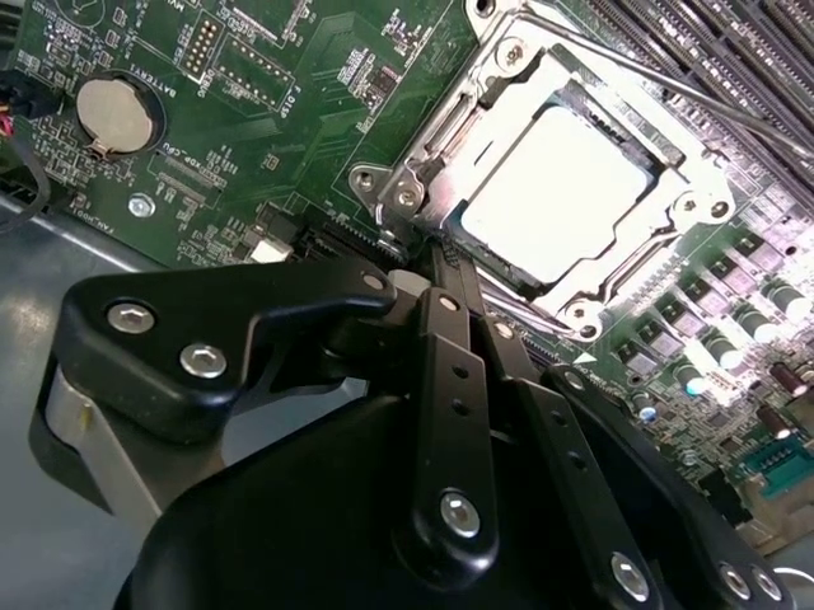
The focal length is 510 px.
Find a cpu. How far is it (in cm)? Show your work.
Pixel: (562, 189)
Endpoints: (510, 261), (606, 139)
Size in the image = sqrt((606 - 510)^2 + (261 - 139)^2) = 155 px
Physical size: about 4.4 cm
Depth = focal length * physical size / size in the image = 510 * 4.4 / 155 = 14.5 cm
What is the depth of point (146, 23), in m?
0.131
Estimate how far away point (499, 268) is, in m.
0.163
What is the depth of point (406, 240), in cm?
16.0
